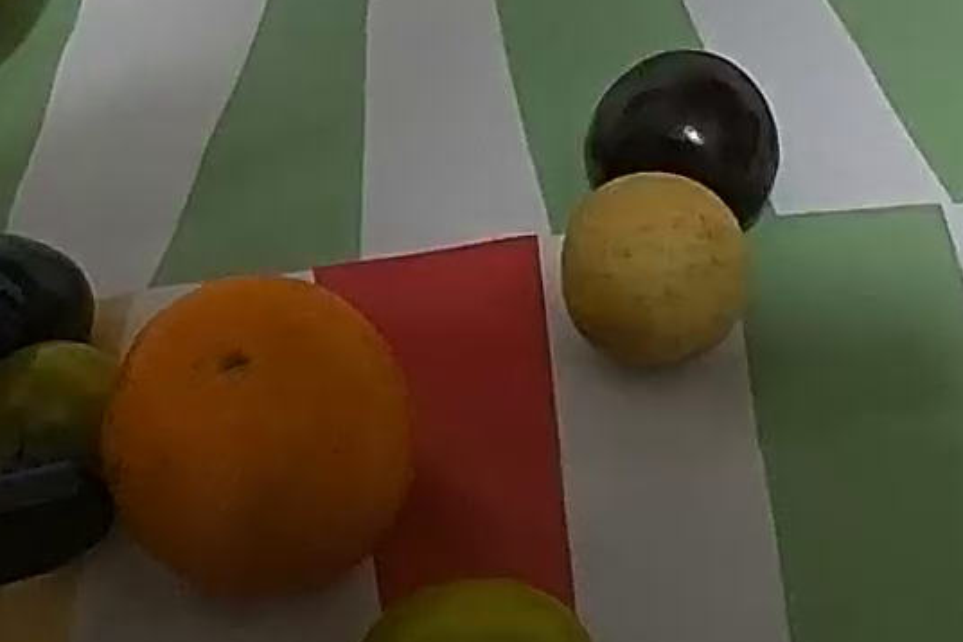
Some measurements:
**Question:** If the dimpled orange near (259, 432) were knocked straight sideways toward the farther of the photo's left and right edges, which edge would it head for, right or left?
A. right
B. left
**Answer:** A.

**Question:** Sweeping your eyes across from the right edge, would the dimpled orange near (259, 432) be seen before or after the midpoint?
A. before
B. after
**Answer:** B.

